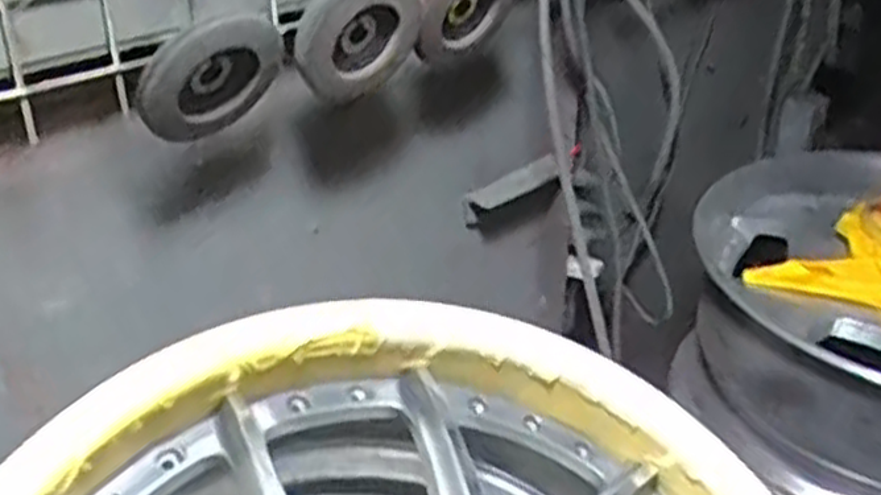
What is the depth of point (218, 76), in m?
0.571
